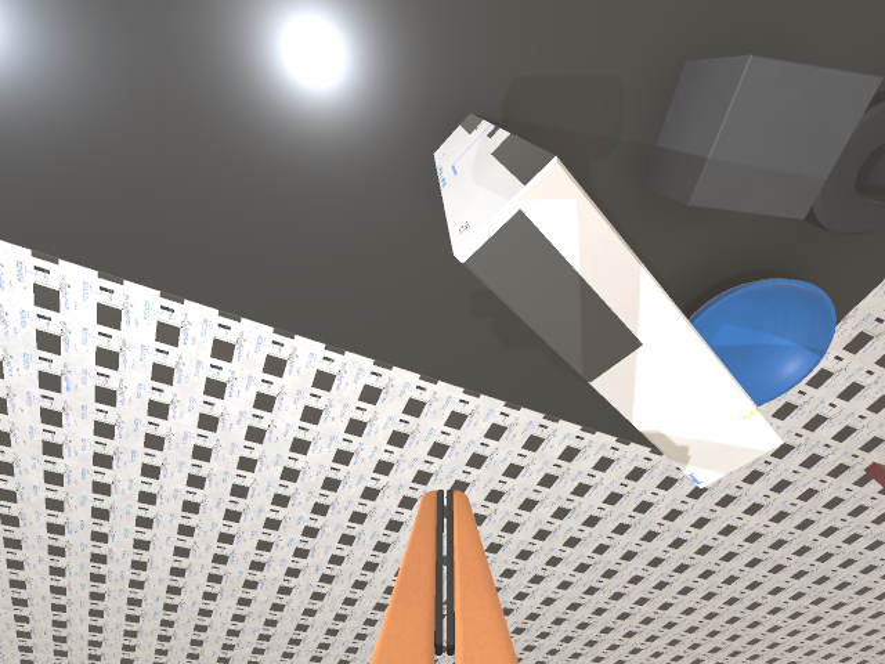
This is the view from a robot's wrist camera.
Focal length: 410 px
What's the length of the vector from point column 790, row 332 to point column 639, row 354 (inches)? About 12.5 inches
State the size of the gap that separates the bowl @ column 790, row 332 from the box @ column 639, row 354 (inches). About 3.4 inches
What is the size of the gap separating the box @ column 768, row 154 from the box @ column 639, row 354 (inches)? About 2.1 inches
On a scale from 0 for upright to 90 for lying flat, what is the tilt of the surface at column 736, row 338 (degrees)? About 90°
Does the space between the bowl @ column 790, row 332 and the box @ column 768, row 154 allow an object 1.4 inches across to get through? Yes
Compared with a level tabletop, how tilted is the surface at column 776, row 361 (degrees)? About 42°
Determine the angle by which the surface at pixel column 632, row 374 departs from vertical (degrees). About 90°
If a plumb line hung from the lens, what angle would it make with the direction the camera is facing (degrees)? About 31°
